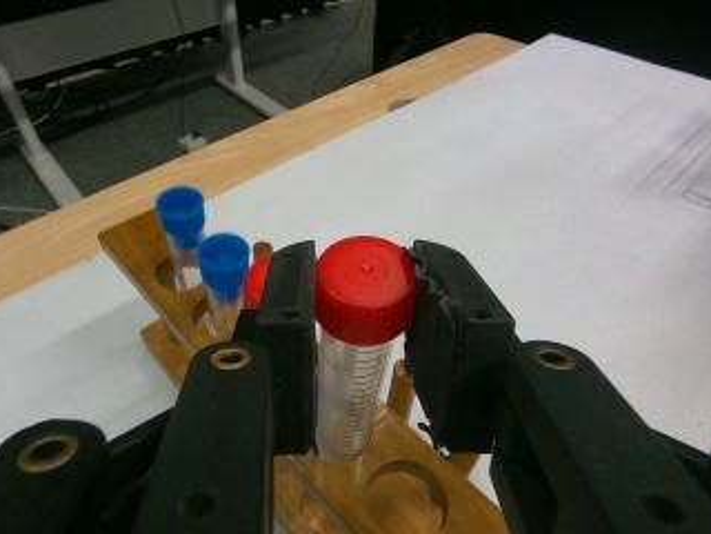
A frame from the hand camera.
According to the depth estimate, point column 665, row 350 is 28.2 cm from the camera.
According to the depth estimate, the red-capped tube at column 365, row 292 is 8.8 cm from the camera.
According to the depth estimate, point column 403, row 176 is 38.9 cm from the camera.
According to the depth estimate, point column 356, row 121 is 49.0 cm from the camera.
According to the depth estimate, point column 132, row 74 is 186.3 cm from the camera.
